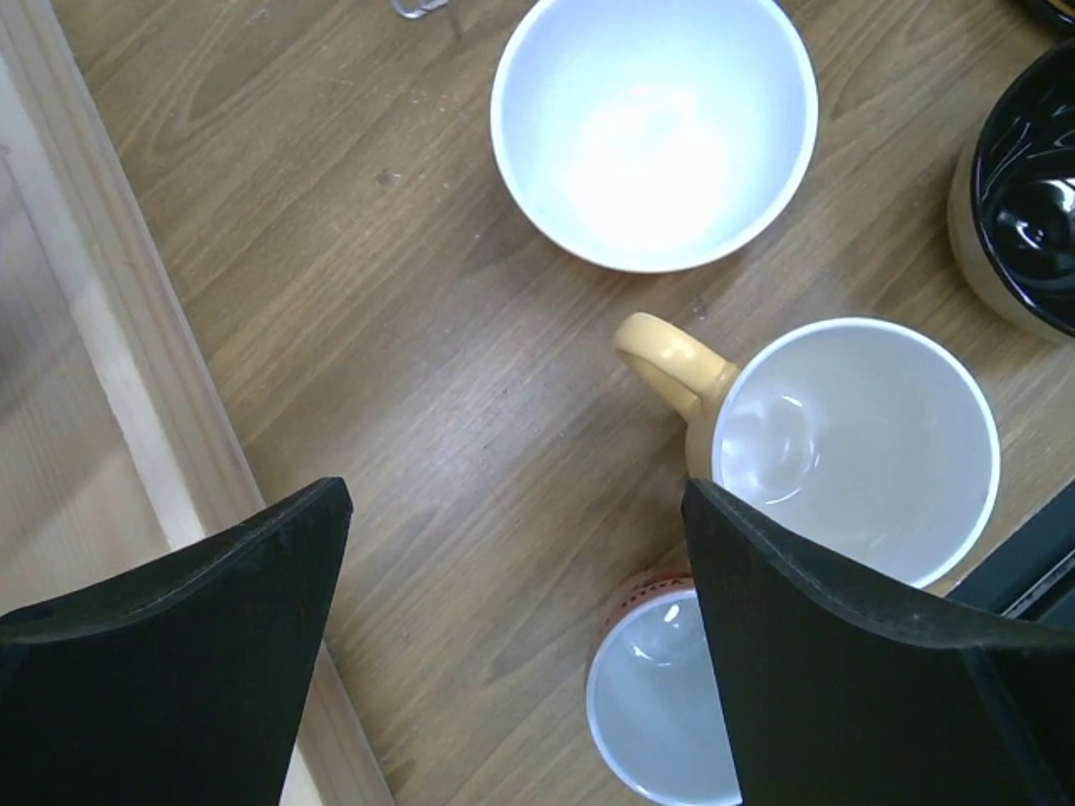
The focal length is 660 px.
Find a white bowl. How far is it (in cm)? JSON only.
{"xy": [655, 121], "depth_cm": 27.8}
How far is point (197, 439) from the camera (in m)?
0.272
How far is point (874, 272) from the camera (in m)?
0.285
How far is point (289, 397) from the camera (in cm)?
30.2
